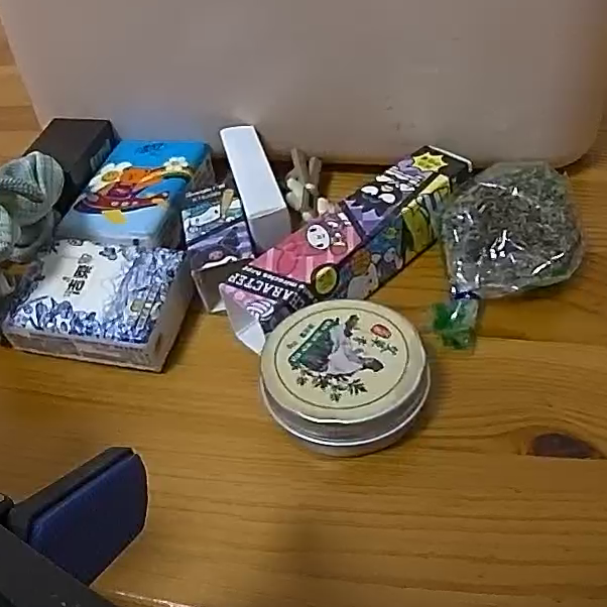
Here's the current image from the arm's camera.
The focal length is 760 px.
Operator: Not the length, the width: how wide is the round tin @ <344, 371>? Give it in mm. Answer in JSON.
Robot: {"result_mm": 52}
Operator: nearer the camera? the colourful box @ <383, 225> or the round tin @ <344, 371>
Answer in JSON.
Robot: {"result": "round tin"}
